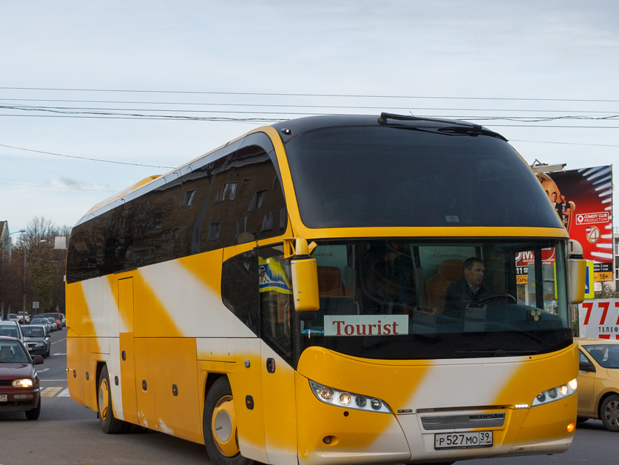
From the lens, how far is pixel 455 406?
7793mm

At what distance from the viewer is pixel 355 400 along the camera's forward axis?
764 cm

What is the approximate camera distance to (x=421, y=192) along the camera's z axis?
8.21 metres

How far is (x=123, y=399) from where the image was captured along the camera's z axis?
538 inches

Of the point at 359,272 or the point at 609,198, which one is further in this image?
the point at 609,198

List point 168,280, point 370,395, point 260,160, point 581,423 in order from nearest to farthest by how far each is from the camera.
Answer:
1. point 370,395
2. point 260,160
3. point 168,280
4. point 581,423

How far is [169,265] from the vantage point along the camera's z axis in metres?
11.6

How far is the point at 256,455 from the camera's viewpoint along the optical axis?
28.5 ft

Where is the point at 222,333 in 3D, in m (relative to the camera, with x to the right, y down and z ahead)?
(-0.88, 1.03, 9.63)

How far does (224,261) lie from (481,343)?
3.00 m

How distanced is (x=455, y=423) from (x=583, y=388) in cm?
927

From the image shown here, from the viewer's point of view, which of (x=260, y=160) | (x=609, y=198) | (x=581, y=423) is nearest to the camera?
(x=260, y=160)

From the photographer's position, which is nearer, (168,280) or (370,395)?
(370,395)

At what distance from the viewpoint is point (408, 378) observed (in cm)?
767

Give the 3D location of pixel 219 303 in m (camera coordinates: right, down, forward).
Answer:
(-0.93, 0.73, 9.79)

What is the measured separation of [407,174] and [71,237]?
11.8 m

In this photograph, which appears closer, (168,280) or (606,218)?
(168,280)

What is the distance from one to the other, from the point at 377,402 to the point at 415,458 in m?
0.57

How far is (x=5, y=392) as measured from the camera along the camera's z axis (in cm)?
1677

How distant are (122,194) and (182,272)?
4.47 meters

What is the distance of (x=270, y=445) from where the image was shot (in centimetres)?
836

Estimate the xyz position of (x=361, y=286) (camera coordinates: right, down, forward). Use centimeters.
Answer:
(43, 44, 776)

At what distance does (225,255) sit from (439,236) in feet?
8.56
